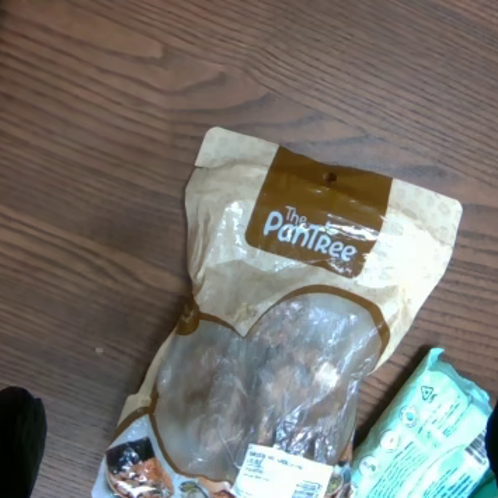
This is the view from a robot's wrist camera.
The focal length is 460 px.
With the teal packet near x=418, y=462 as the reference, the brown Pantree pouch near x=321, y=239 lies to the left in the picture.
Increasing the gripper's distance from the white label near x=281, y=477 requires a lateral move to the left.
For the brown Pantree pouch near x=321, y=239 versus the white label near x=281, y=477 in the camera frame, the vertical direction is up.
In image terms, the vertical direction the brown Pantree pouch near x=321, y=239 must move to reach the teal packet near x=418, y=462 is down.
